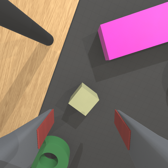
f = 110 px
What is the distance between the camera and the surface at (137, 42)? around 139 mm
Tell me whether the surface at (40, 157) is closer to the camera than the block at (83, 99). no
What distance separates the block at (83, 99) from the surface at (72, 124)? around 68 mm
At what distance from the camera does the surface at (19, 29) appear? around 443 mm
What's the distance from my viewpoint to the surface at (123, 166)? around 210 mm
